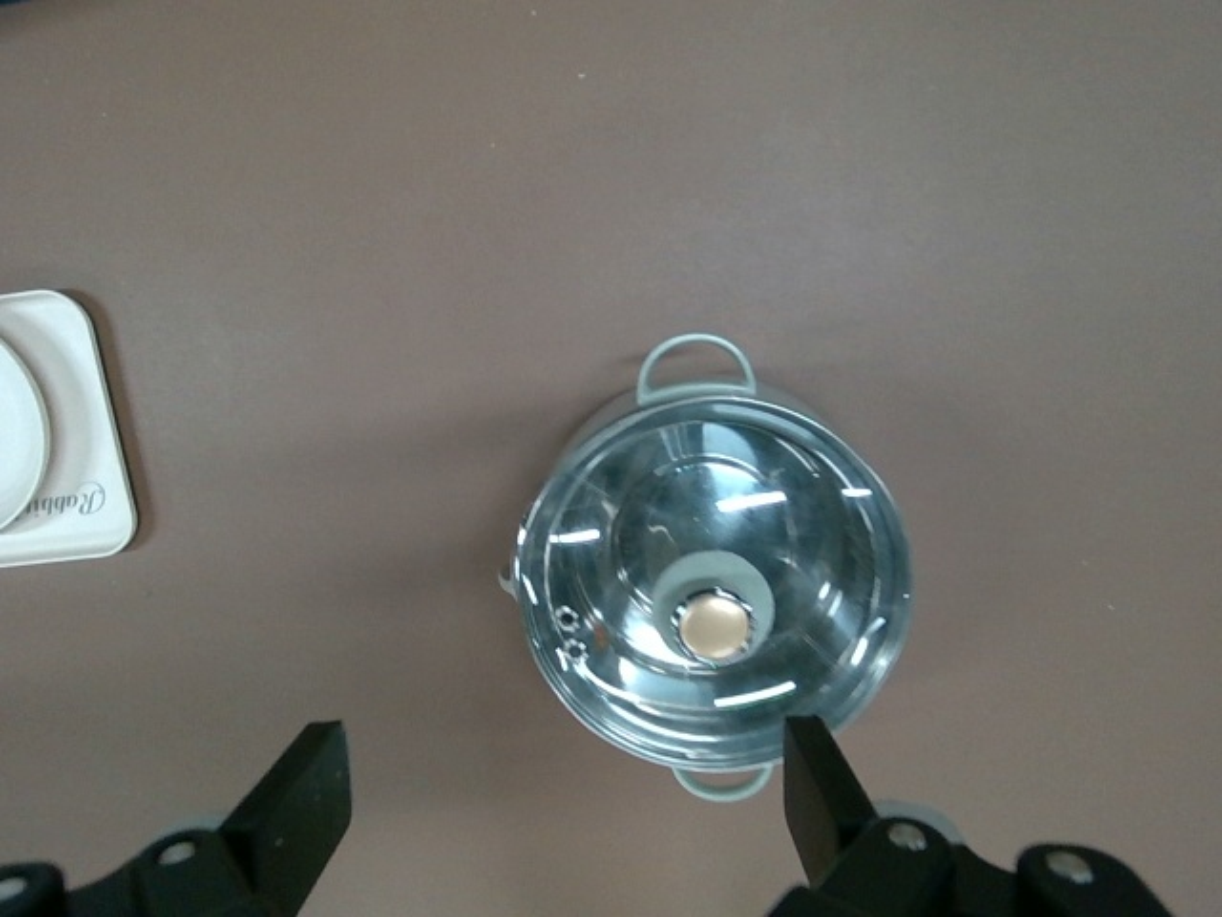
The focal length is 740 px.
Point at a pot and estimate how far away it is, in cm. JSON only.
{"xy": [707, 577], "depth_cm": 41.0}
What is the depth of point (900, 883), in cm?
9.4
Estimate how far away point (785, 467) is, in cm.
51.5
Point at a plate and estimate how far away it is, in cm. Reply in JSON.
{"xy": [23, 411], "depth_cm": 60.2}
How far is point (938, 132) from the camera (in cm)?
51.5
